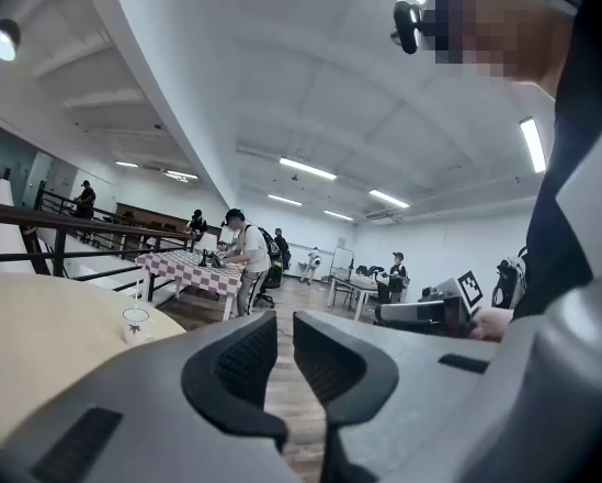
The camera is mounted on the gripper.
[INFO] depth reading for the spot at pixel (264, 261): 6.7 ft
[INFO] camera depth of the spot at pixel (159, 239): 5.5 ft
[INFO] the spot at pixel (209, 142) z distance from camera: 7.6 ft
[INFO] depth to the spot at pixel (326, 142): 11.1 ft
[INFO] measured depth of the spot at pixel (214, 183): 10.3 ft
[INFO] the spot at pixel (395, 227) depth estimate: 17.7 ft
